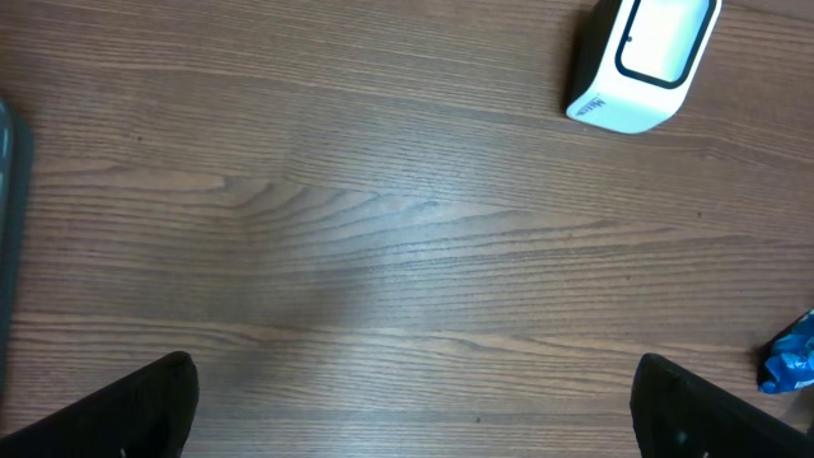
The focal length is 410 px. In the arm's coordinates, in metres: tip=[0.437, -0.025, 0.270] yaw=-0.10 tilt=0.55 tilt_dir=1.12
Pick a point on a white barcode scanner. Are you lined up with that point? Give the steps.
White barcode scanner: pixel (645, 38)
Where the gripper would land: (343, 286)
Offset right in the image ≈ 0.243 m
Offset up in the image ≈ 0.210 m
Image right, in the arm's axes = (cos(yaw), sin(yaw)) = (cos(-0.10), sin(-0.10)) = (0.995, -0.100)
Image up, in the arm's axes = (-sin(yaw), cos(yaw)) = (0.100, 0.995)
Move = offset right · image right + offset up · image up = 0.243 · (0.995, -0.100) + 0.210 · (0.100, 0.995) = (0.263, 0.185) m
Goal = tip + move = (0.437, -0.025) + (0.263, 0.185) = (0.700, 0.160) m
Length of the move = √(0.263² + 0.185²) = 0.322 m
Lined up (within 0.02 m)? 0.322 ≥ 0.02, so no
